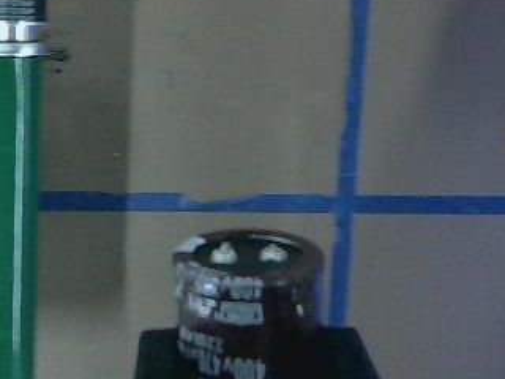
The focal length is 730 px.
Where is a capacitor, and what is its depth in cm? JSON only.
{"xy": [246, 283], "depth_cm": 13.1}
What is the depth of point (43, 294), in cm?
36.3
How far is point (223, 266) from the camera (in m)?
0.14
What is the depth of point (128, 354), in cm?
37.1
